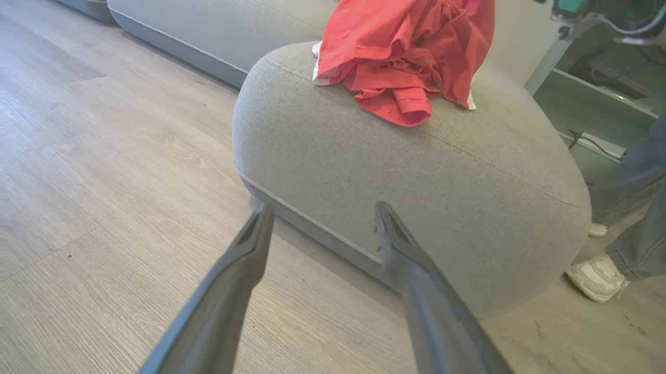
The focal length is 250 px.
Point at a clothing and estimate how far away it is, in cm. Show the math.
Location: (400, 51)
Edges: (316, 63), (482, 63)
Apparent span = 482 - 316 = 166 px
Actual span: about 22.7 cm
Depth = focal length * actual span / apparent span = 250 * 22.7 / 166 = 34.2 cm
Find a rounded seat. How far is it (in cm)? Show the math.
Location: (417, 181)
Edges: (238, 93), (585, 231)
Apparent span = sqrt((585 - 238)^2 + (231 - 93)^2) = 373 px
Actual span: about 54.7 cm
Depth = focal length * actual span / apparent span = 250 * 54.7 / 373 = 36.7 cm
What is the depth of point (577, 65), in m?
1.25
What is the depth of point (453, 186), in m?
0.33
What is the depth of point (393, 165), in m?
0.35
